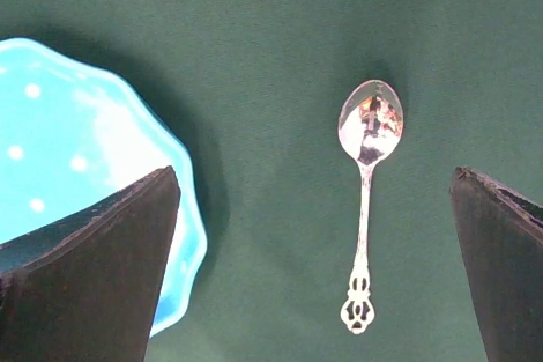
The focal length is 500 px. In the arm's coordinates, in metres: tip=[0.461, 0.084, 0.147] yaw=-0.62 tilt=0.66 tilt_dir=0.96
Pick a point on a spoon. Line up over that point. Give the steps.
Spoon: pixel (370, 120)
Spot straight below the gripper: (318, 100)
Offset right in the image ≈ 0.026 m
Offset up in the image ≈ -0.006 m
Image right, in the arm's axes = (cos(yaw), sin(yaw)) = (cos(-0.62), sin(-0.62)) = (0.814, -0.581)
Image up, in the arm's axes = (-sin(yaw), cos(yaw)) = (0.581, 0.814)
Move = offset right × image right + offset up × image up = 0.026 × (0.814, -0.581) + (-0.006) × (0.581, 0.814) = (0.018, -0.020) m
Goal = tip + move = (0.461, 0.084) + (0.018, -0.020) = (0.479, 0.064) m
Length of the move = √(0.018² + (-0.020)²) = 0.027 m
Lined up before moving (within 0.02 m)? 0.027 ≥ 0.02, so no
